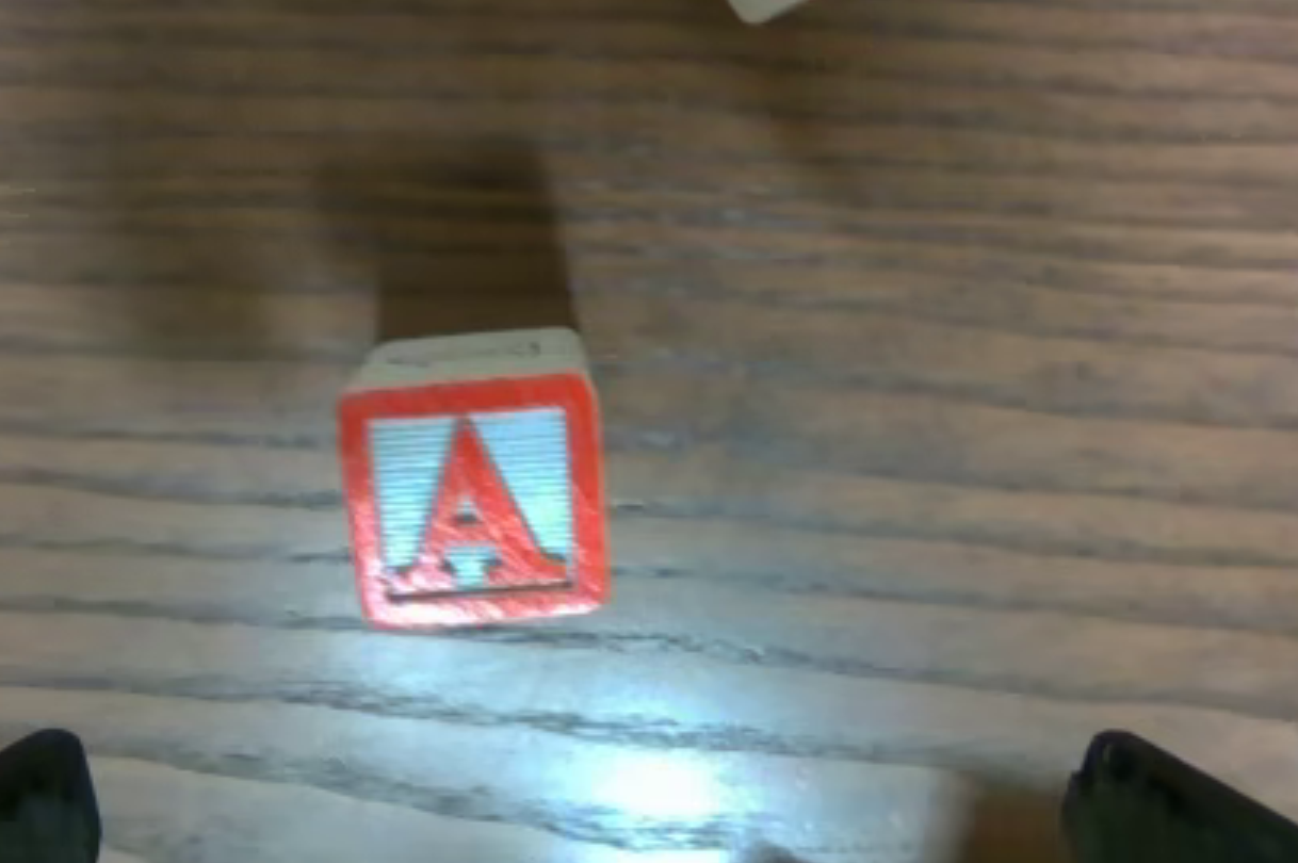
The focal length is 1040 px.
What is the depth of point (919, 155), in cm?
14.3
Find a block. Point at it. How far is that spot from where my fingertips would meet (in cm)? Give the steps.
Where the fingertips would meet: at (564, 794), depth ≈ 9.5 cm
Block: at (471, 420), depth ≈ 11.9 cm
Forward = object depth - fingertip depth = 11.9 - 9.5 = 2.4 cm
Right of the fingertips ≈ -1.1 cm
Down from the fingertips ≈ -3.4 cm
Straight-line distance = sqrt(forward^2 + right^2 + down^2) = sqrt(2.4^2 + (-1.1)^2 + (-3.4)^2) = 4.3 cm
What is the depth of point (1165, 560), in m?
0.161
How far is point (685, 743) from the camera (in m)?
0.165
